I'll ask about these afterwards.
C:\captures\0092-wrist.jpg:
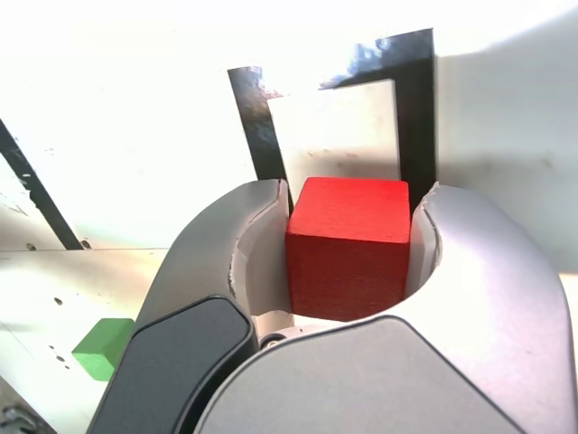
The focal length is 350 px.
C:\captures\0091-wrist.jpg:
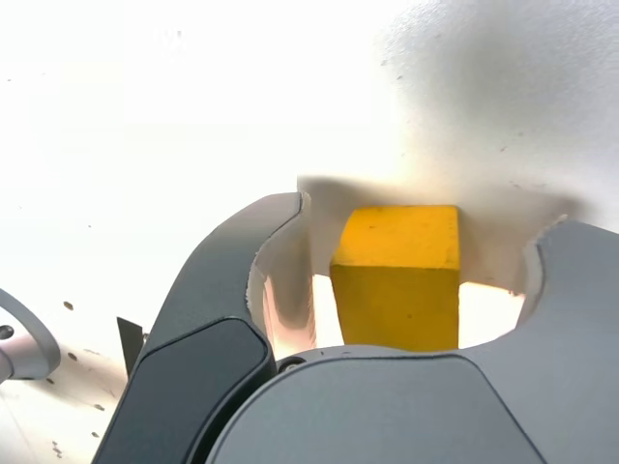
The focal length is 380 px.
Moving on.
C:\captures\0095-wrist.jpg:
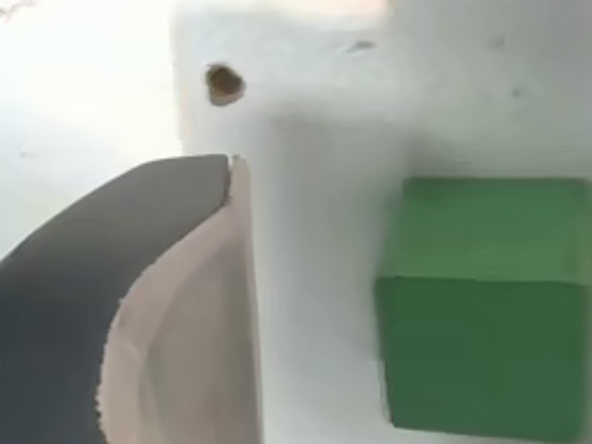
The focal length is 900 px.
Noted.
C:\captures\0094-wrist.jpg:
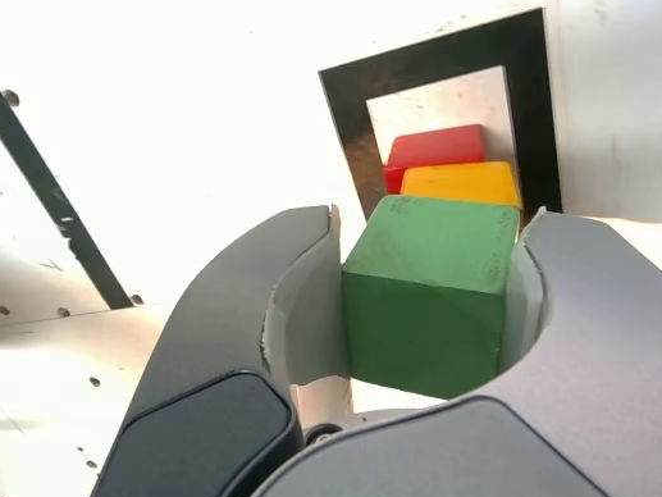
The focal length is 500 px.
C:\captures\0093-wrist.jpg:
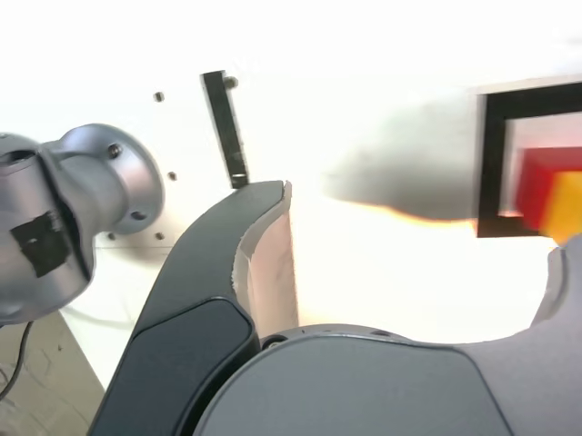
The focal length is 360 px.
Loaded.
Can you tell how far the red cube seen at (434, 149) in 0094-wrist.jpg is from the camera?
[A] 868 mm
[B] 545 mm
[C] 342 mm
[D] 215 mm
D
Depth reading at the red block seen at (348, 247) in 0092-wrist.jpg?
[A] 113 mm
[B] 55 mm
A
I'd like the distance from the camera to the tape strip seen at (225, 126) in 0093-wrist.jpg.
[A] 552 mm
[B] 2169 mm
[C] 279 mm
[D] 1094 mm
C
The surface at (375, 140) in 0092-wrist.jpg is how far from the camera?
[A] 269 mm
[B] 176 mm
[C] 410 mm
B
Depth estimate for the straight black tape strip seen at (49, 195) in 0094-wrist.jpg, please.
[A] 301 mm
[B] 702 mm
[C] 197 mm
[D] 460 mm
A
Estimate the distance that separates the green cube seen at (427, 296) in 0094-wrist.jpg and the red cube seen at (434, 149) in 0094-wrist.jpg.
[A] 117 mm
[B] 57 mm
A
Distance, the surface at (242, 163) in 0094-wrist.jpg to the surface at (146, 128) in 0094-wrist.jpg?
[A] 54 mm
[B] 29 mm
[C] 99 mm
A
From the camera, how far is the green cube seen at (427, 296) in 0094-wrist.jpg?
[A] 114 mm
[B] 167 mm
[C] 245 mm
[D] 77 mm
A
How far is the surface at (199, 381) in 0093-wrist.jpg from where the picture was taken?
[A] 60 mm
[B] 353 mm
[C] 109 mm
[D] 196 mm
A
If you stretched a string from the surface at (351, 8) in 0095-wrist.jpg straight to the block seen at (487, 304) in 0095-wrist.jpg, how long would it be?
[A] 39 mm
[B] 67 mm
B
